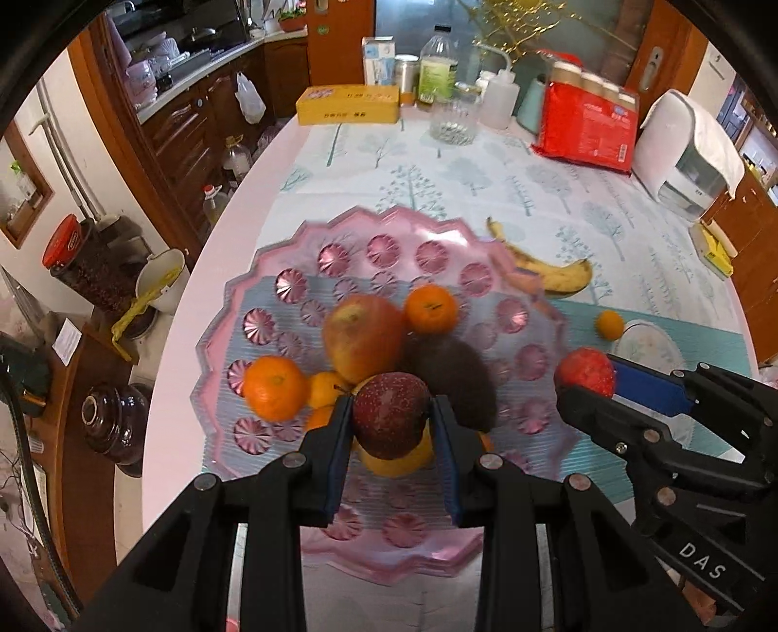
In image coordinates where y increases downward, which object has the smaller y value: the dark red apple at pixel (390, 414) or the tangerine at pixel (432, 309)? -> the tangerine
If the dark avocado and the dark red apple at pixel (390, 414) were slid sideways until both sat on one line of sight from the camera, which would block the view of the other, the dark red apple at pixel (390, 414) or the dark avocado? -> the dark red apple
